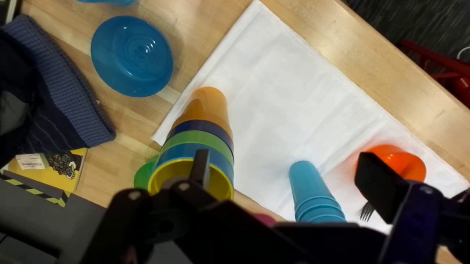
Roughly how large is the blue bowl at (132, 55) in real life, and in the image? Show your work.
Actual span ≈ 11.9 cm
Edge pixels: (105, 82), (158, 30)
Apparent span = sqrt((158 - 105)^2 + (82 - 30)^2) = 74 px
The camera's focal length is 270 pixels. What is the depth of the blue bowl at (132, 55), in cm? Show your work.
Depth = focal length * actual span / apparent span = 270 * 11.9 / 74 = 43.4 cm
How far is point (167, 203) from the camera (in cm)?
11.0
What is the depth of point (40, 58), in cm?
41.9
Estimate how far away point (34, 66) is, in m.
0.39
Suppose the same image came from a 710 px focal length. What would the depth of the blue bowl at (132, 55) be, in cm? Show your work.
Depth = focal length * actual span / apparent span = 710 * 11.9 / 74 = 114.2 cm
